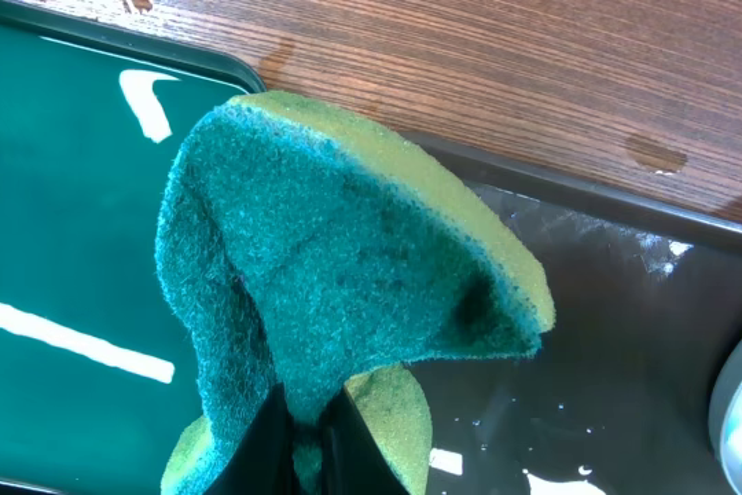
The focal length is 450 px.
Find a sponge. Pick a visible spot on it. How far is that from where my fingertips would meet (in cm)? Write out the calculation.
Where the fingertips would meet: at (308, 406), depth: about 9.5 cm
Sponge: at (345, 268), depth: about 7.6 cm
Ahead = object depth - fingertip depth = 7.6 - 9.5 = -1.9 cm
Right of the fingertips: about 0.7 cm
Down from the fingertips: about -3.0 cm
Total distance = sqrt(ahead^2 + right^2 + down^2) = sqrt((-1.9)^2 + 0.7^2 + (-3.0)^2) = 3.6 cm
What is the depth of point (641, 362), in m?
0.240
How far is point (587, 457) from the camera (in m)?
0.256
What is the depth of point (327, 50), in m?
0.203
